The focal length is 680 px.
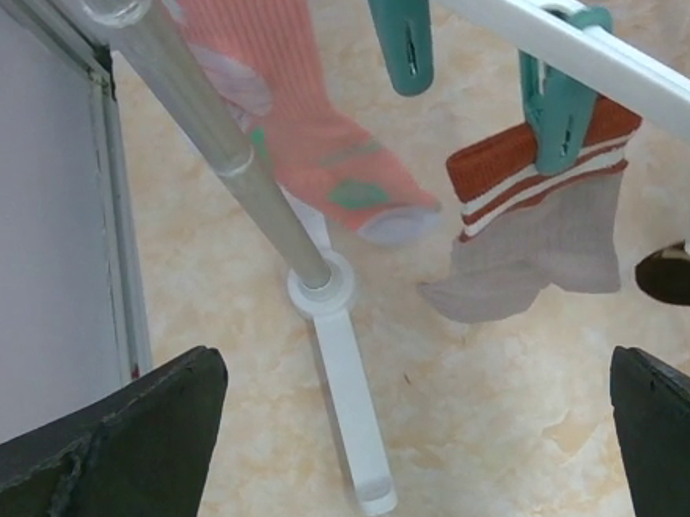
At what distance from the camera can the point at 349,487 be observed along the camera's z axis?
538 millimetres

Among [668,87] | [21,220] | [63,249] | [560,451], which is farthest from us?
[63,249]

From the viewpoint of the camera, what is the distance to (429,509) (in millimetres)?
520

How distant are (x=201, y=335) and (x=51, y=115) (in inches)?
9.80

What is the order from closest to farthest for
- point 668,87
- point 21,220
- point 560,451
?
point 668,87, point 560,451, point 21,220

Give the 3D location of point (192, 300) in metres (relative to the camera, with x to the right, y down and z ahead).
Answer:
(-0.131, 0.037, 0.610)

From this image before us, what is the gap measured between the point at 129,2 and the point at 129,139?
0.465 meters

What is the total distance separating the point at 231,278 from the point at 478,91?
0.907 feet

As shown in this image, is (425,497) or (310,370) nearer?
(425,497)

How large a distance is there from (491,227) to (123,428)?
0.601ft

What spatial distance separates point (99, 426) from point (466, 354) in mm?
469

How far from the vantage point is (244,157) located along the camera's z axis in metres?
0.339

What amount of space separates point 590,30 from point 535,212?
11.5cm

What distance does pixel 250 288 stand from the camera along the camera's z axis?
0.602 meters

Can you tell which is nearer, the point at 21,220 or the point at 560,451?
the point at 560,451

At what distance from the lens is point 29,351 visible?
21.00 inches

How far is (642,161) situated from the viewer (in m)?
0.561

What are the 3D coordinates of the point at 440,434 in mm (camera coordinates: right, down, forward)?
(77, 140, 534)

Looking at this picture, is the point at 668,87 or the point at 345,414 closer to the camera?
the point at 668,87

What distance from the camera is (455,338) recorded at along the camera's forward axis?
0.552 m

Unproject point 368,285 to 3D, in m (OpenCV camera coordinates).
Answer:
(0.021, 0.023, 0.580)

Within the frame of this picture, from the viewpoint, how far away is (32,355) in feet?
1.754

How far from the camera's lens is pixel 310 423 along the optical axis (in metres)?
0.558
